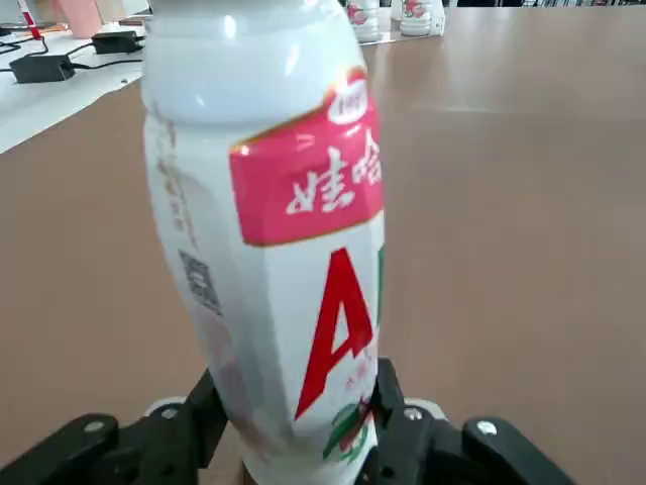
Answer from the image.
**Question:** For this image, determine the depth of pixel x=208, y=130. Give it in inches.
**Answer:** 2.6 inches

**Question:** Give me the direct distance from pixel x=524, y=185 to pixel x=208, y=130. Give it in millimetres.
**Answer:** 340 millimetres

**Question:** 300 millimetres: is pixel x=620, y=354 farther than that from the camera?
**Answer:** No

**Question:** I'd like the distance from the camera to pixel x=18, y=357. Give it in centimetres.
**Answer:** 22.3 centimetres

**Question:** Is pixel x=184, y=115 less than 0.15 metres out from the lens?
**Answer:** Yes

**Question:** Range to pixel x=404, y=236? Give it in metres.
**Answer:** 0.294 metres

